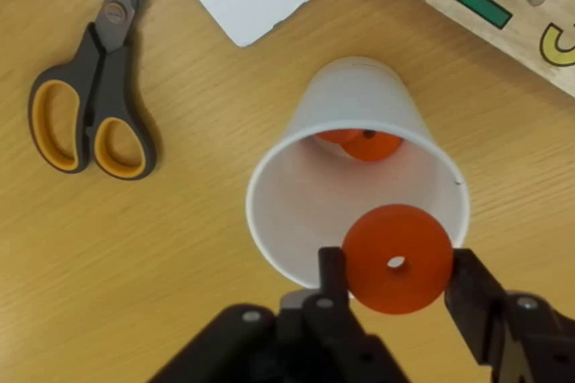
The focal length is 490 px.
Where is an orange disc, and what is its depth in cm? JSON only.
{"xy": [396, 232], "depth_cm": 15.8}
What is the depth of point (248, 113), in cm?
29.2
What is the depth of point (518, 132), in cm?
28.4
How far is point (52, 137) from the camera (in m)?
0.310
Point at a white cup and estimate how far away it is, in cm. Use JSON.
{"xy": [316, 188], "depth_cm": 25.9}
